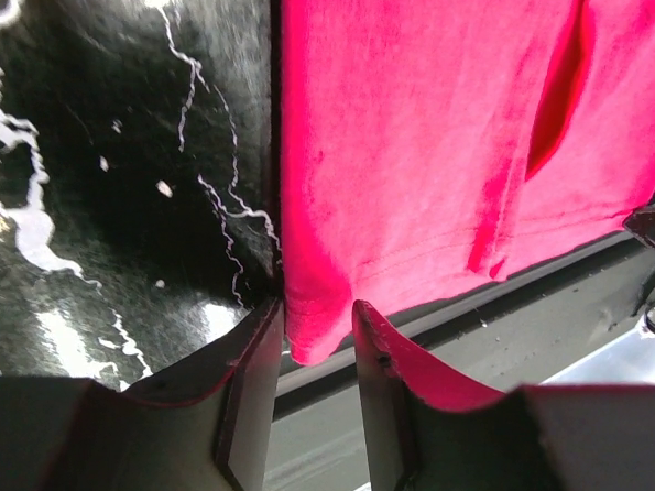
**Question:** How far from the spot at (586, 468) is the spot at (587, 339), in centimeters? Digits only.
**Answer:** 38.1

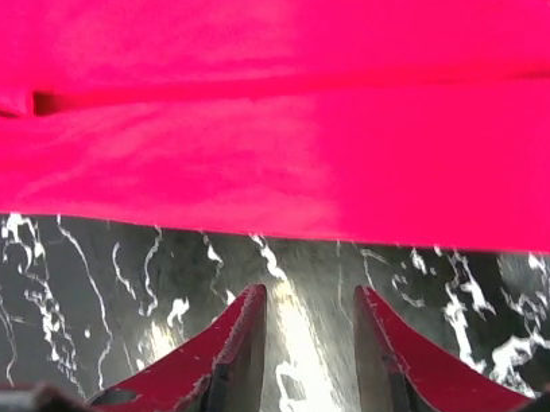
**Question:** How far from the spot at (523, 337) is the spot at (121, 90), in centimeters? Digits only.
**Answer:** 29.7

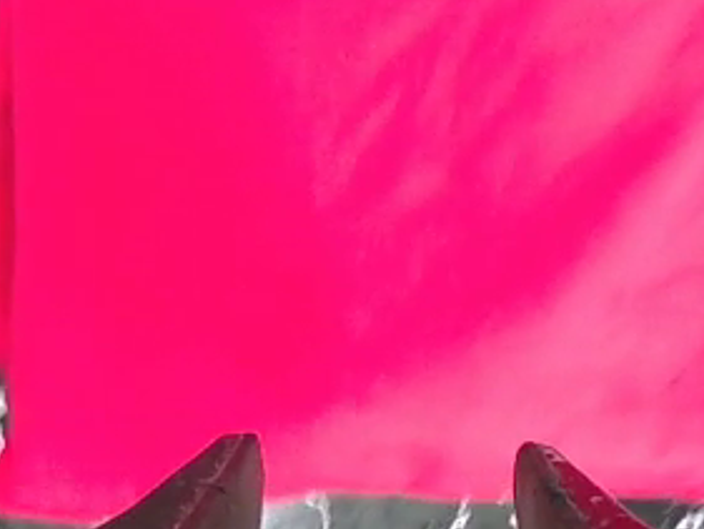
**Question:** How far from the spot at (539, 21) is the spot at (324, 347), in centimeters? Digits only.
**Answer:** 8.8

